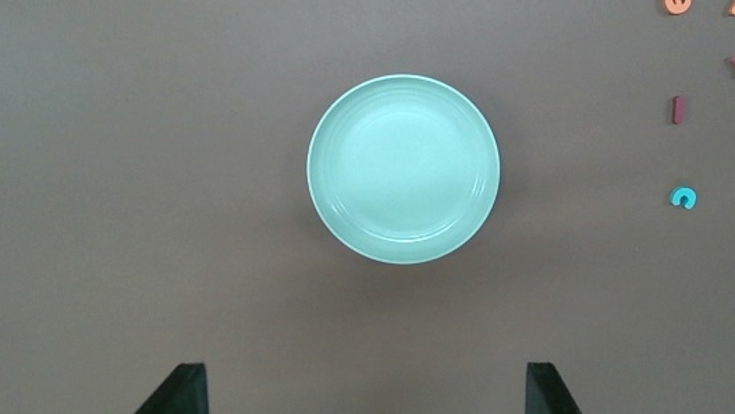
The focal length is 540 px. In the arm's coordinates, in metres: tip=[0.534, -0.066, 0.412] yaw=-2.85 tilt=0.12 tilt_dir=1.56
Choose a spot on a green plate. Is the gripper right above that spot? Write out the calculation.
Green plate: pixel (402, 151)
Spot straight below the gripper: (407, 149)
Error right in the image ~ -0.004 m
Error up in the image ~ -0.002 m
Image right, in the arm's axes = (cos(yaw), sin(yaw)) = (cos(-2.85), sin(-2.85)) = (-0.958, -0.287)
Image up, in the arm's axes = (-sin(yaw), cos(yaw)) = (0.287, -0.958)
Move = error right * image right + error up * image up = -0.004 * (-0.958, -0.287) + (-0.002) * (0.287, -0.958) = (0.003, 0.003) m
New position = tip + move = (0.534, -0.066) + (0.003, 0.003) = (0.537, -0.063) m
Length of the move = sqrt(0.003**2 + 0.003**2) = 0.004 m
Lined up (within 0.02 m)? 0.004 < 0.02, so yes
